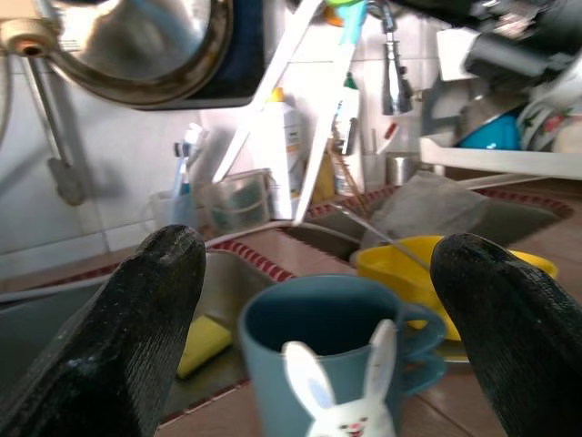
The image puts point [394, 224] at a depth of 69 centimeters.
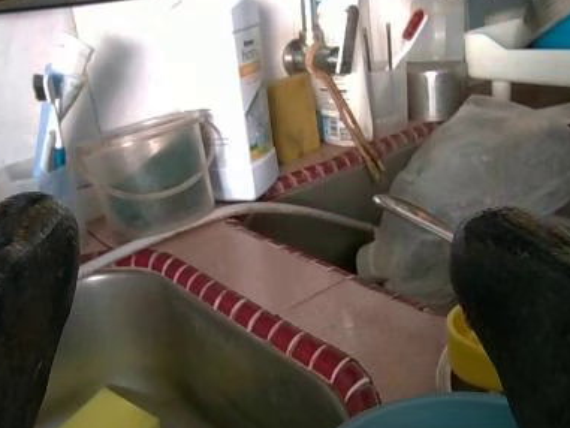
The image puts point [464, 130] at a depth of 66 centimeters.
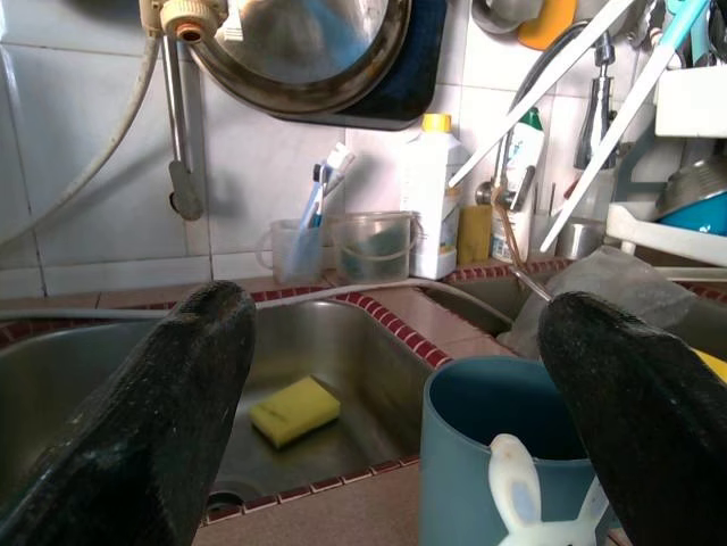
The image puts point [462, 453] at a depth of 17 centimeters.
